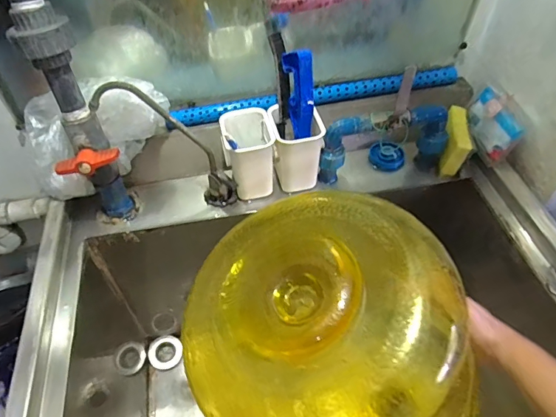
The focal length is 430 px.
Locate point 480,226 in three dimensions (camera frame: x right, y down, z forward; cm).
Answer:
(33.0, 3.1, 71.8)

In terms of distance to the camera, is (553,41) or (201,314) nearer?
(201,314)

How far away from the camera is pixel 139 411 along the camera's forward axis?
845 millimetres

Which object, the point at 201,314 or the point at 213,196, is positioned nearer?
the point at 201,314

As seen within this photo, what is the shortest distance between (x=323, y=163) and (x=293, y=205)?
0.829 ft

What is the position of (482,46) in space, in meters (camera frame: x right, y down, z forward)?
(0.330, -0.262, 0.721)

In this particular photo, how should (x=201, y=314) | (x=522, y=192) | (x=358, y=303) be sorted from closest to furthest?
(x=358, y=303)
(x=201, y=314)
(x=522, y=192)

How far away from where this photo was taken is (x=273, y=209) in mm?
436

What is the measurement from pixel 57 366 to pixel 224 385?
0.281 metres

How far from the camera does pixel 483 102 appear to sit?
2.317ft

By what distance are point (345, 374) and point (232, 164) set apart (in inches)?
14.83

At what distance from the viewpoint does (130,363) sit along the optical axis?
903mm

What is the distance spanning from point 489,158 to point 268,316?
1.644ft

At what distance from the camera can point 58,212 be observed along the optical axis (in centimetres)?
64.1

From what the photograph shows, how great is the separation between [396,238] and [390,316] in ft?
0.227

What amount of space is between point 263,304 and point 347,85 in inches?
18.29

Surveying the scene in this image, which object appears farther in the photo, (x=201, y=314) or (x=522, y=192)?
(x=522, y=192)

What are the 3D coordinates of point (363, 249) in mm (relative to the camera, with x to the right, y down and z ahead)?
(73, 36, 369)

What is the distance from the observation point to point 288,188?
2.239 feet

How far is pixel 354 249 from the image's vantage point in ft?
1.225

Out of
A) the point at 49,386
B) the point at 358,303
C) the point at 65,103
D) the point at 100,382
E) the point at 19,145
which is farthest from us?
the point at 100,382

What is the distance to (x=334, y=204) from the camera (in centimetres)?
40.7

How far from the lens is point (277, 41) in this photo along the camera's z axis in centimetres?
63.0
